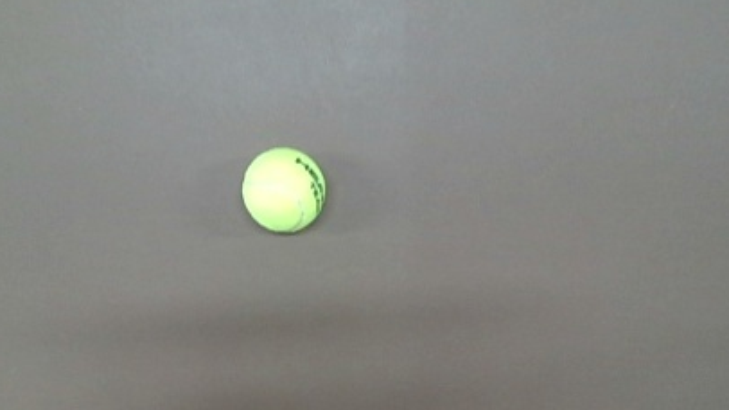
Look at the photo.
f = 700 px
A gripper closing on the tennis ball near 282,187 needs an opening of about 6.5 cm.
